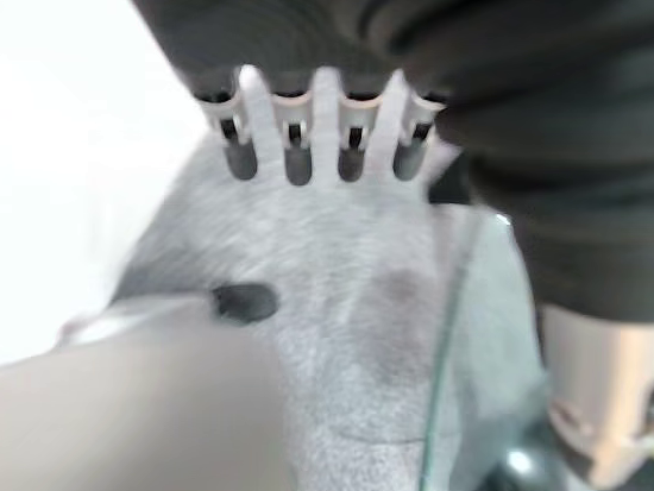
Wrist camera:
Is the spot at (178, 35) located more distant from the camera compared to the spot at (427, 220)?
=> No.
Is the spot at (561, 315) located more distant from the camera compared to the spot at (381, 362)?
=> No.
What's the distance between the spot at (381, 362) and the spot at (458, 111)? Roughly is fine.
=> Approximately 69 cm.
